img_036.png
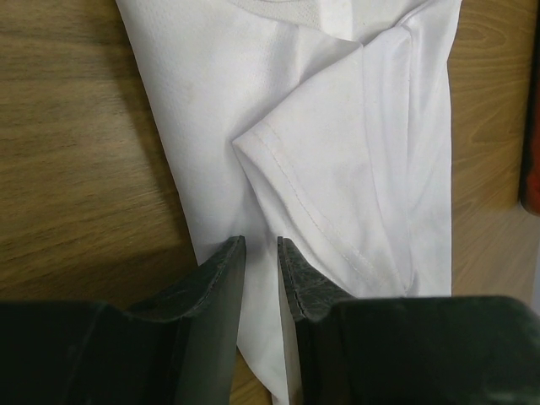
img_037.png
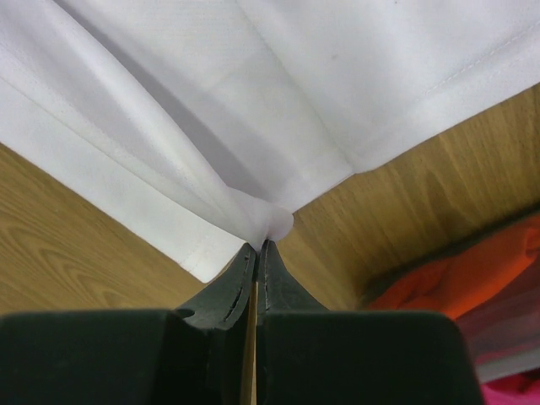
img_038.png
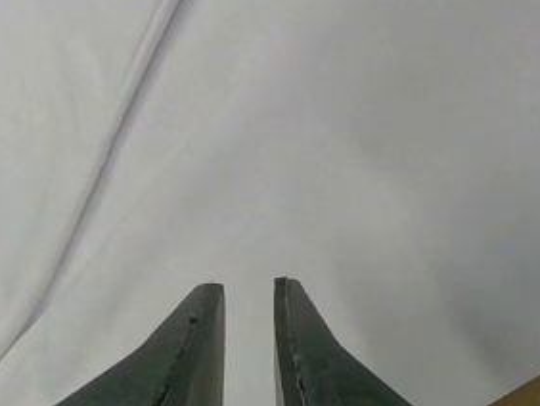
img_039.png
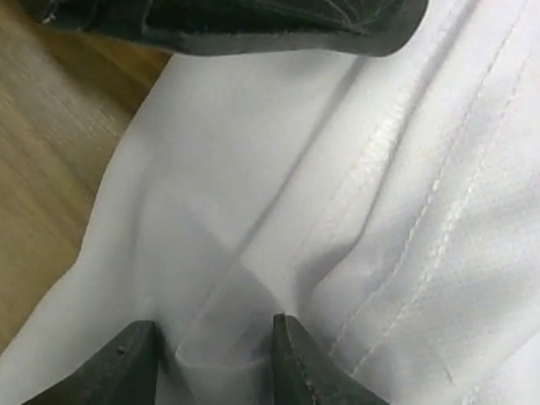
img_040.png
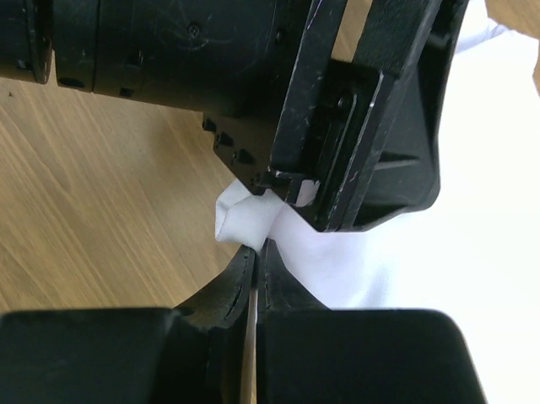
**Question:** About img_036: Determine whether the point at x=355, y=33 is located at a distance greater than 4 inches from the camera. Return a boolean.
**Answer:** true

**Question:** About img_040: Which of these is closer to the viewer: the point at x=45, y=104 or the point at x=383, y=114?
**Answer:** The point at x=383, y=114 sits closer.

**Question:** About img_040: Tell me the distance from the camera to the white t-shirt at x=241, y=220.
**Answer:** That's 5.4 inches.

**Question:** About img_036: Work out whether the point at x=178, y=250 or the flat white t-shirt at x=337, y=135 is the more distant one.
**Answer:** The flat white t-shirt at x=337, y=135 is the more distant one.

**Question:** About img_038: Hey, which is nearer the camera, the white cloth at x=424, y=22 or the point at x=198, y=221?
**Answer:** The white cloth at x=424, y=22, by the look of it.

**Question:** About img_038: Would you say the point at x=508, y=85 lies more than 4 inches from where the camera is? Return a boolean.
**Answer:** true

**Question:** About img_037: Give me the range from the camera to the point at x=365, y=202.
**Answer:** Looks like 7.3 inches.

